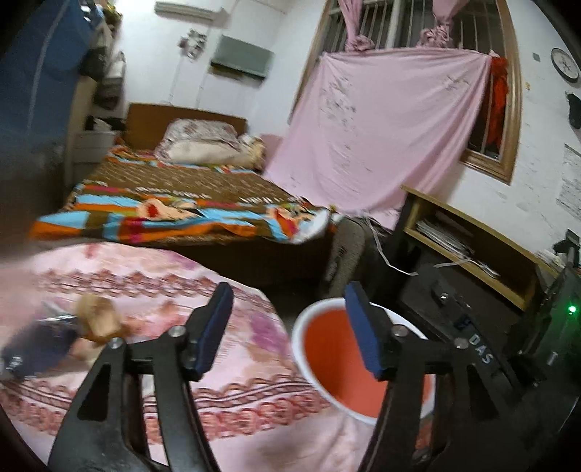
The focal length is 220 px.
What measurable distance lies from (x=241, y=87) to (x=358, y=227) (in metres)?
2.316

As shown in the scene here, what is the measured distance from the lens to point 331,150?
1.417 metres

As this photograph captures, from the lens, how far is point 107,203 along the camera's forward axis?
60.6 centimetres

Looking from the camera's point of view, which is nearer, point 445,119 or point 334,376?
point 334,376

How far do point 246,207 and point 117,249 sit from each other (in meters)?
0.768

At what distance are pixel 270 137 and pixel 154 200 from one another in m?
1.527

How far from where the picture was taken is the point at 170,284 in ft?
0.819

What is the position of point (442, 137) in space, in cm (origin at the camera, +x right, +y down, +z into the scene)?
(73.0, -43.9, 79.2)

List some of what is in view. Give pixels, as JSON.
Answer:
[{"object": "crumpled tan scrap", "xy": [100, 320]}]

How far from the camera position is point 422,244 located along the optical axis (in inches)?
24.88

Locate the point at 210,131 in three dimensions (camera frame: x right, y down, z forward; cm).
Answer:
(-71.2, -92.8, 184.4)

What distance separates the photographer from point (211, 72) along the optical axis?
1.938 metres

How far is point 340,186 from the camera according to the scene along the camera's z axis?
135.2 centimetres

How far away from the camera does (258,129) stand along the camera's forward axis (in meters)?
2.300

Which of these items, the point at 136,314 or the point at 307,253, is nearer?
the point at 136,314

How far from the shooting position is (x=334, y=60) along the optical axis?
137.0 cm

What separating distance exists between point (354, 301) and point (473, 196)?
1.013m

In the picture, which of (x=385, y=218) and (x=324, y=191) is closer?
(x=385, y=218)
